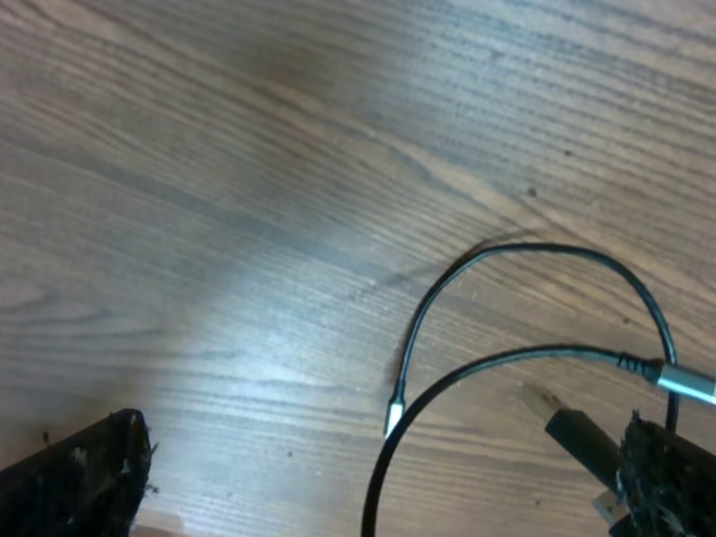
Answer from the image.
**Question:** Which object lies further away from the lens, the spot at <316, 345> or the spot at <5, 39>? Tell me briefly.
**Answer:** the spot at <316, 345>

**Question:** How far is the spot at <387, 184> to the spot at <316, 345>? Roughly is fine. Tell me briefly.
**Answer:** Approximately 5 in.

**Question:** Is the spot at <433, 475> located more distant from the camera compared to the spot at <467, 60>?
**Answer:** Yes

